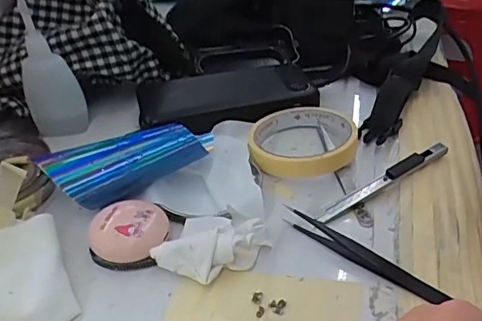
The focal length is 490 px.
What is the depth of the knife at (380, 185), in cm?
36.8
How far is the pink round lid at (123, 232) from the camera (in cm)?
31.7
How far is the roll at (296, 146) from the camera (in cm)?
40.3
